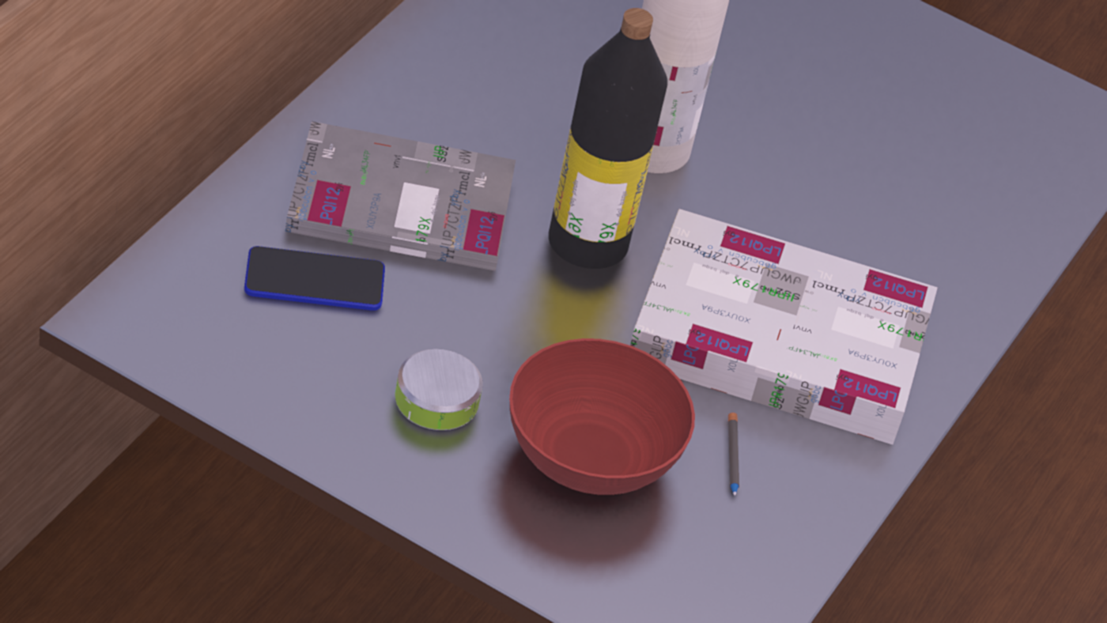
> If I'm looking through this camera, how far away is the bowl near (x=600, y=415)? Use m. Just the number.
2.94
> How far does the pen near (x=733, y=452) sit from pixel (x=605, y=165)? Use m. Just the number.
0.32
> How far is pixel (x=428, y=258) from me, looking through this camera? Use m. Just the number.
3.07
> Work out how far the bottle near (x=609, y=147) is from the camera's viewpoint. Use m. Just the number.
2.97
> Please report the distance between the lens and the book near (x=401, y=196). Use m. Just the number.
3.09
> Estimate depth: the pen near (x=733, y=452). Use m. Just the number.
2.92
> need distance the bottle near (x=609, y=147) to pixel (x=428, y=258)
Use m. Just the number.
0.24
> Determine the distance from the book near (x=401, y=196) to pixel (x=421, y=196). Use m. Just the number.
0.02
